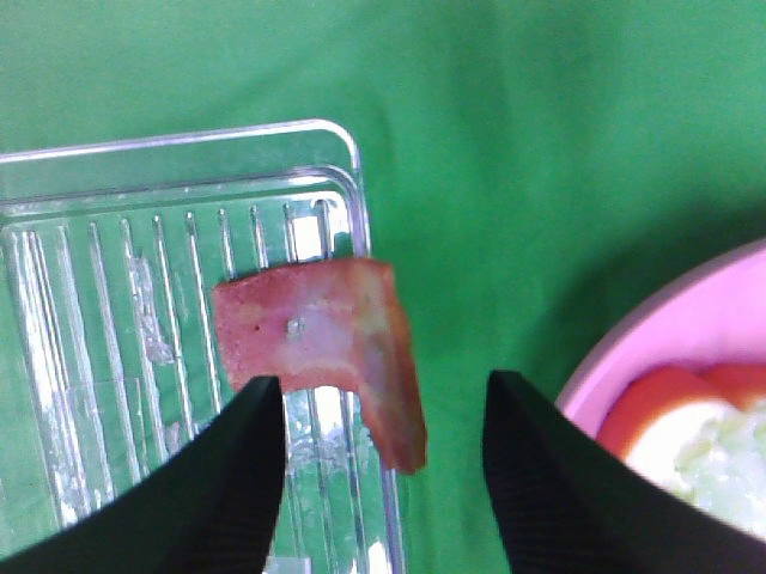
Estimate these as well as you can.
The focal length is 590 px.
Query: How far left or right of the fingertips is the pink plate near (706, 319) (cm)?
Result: right: 10.2 cm
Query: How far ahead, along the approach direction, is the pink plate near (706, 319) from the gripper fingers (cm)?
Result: 6.2 cm
